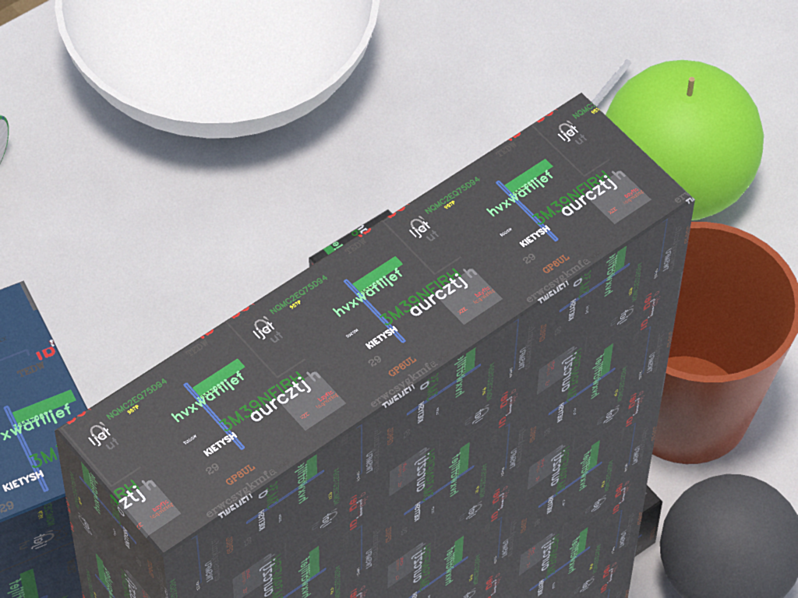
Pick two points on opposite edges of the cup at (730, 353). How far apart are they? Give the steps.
True size ≈ 9.8 cm
Edges: (713, 459), (751, 234)
Size in the image = √((751 − 713)² + (459 − 234)²) = 228 px
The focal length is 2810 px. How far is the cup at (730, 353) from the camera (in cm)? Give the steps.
Distance from the camera = focal length × true size ÷ size in the image = 2810 × 9.8 ÷ 228 = 120.8 cm
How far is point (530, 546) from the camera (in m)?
0.965
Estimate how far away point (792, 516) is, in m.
1.092
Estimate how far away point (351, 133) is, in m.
1.253
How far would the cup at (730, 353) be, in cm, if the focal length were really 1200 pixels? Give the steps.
Distance from the camera = focal length × true size ÷ size in the image = 1200 × 9.8 ÷ 228 = 51.6 cm
